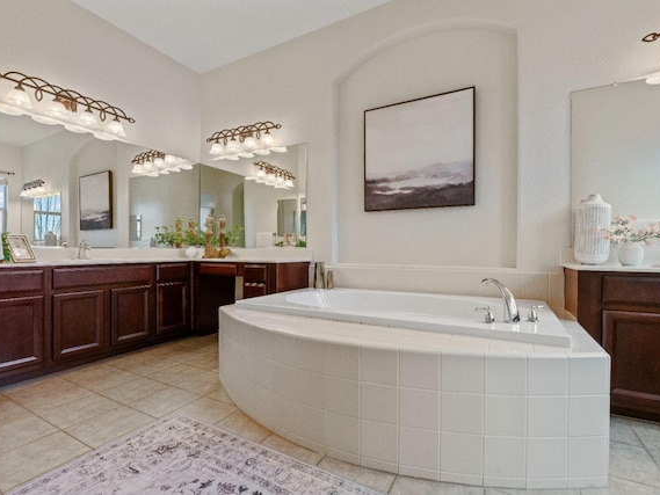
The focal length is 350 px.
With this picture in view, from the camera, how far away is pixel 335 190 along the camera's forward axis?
10.7ft

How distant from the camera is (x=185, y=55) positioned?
369 cm

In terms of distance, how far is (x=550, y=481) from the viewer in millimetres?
1292

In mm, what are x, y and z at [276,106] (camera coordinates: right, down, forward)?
(-546, -1439, 3552)

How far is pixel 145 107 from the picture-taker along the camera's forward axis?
353 cm

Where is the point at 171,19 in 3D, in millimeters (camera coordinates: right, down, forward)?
(-1427, -2049, 3107)

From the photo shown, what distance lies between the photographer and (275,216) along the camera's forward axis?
3530 millimetres

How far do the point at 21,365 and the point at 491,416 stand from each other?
9.05ft

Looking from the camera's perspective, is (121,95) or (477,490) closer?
(477,490)

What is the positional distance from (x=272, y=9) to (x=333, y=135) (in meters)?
1.17

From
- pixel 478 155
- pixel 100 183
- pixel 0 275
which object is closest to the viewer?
pixel 0 275

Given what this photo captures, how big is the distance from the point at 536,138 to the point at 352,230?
5.13ft

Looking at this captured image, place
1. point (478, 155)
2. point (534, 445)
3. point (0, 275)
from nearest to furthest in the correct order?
point (534, 445) → point (0, 275) → point (478, 155)

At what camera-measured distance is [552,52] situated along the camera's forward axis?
94.0 inches

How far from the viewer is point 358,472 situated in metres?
1.39

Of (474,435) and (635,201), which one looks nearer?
(474,435)

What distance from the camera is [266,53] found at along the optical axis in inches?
142

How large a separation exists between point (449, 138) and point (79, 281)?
3008mm

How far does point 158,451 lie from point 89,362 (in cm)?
159

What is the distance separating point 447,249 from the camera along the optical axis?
2.81 m

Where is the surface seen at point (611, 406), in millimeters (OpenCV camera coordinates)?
(1505, 850, 1914)

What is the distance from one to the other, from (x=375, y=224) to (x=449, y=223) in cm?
63

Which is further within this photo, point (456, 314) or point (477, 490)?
point (456, 314)
